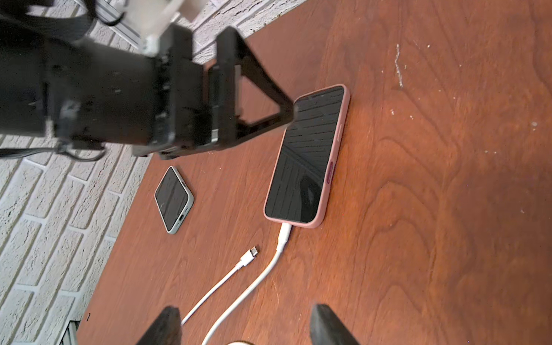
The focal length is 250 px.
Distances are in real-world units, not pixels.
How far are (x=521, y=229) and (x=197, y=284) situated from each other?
1.027ft

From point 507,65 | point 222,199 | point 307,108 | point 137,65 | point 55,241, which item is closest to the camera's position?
point 137,65

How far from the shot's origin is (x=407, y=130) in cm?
22.9

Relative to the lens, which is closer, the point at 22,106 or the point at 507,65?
the point at 22,106

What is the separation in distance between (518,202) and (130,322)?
50.3 centimetres

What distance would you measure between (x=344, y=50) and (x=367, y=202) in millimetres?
192

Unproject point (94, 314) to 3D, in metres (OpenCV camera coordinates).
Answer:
(-0.399, 0.291, 0.505)

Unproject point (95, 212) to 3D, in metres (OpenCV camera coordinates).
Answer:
(-0.480, 0.099, 0.614)

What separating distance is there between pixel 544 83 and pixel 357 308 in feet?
0.611

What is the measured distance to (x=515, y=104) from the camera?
0.189 meters

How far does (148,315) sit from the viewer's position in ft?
1.209

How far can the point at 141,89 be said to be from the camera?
14.7 cm

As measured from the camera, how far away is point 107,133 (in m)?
0.141

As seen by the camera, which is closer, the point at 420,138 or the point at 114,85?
the point at 114,85

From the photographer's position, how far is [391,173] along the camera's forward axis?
0.728 feet

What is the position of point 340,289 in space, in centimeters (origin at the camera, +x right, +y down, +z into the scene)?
(5.1, 8.8, 20.8)

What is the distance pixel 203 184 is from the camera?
42.0cm

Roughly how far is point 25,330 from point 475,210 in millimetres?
857

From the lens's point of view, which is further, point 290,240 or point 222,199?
point 222,199

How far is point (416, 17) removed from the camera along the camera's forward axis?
27.3cm

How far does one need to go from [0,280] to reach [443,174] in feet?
2.691

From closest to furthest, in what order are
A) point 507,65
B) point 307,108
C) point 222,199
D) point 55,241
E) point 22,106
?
point 22,106 → point 507,65 → point 307,108 → point 222,199 → point 55,241

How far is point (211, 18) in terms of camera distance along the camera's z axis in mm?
559
